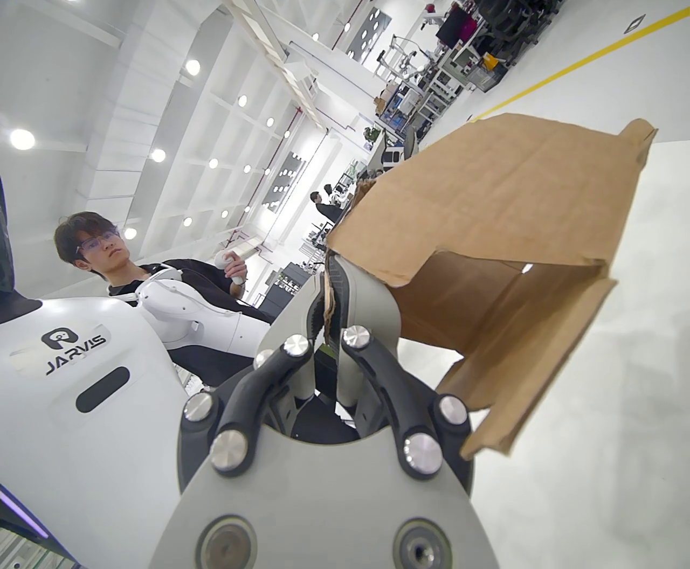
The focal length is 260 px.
How far away from the viewer does the carton @ (513, 178) sit?
0.09 metres

depth of the point at (165, 23)
3.22 metres

Work out how far the point at (538, 250) is from the camera's viewpoint.
0.08 metres

Give the 3D distance separating the point at (279, 19) and the carton @ (513, 178).
6.70 metres

Which is nearer to us in this shot, the point at (275, 190) or the point at (280, 47)?
The point at (280, 47)

How far from the camera would you say the point at (588, 77) is?
1.57 metres

